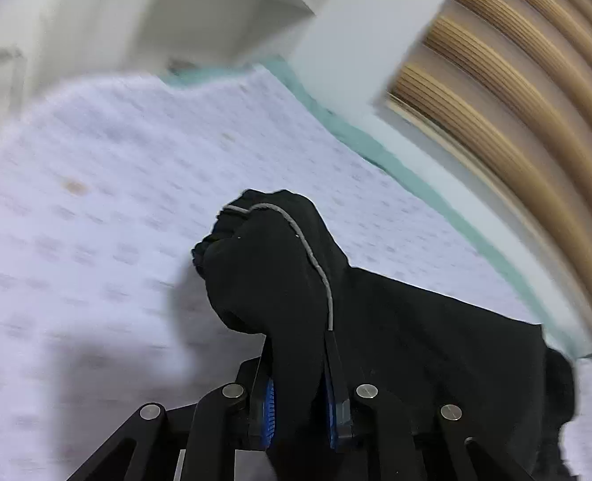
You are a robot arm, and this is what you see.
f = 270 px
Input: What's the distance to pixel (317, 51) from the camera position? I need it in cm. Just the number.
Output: 65.0
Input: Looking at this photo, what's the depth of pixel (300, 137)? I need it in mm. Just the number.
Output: 581
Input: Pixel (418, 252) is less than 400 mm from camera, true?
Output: No
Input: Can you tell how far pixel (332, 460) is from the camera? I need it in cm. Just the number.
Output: 8.5
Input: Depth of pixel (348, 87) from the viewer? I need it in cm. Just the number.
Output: 66.5
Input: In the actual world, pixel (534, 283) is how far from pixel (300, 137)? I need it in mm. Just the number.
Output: 856
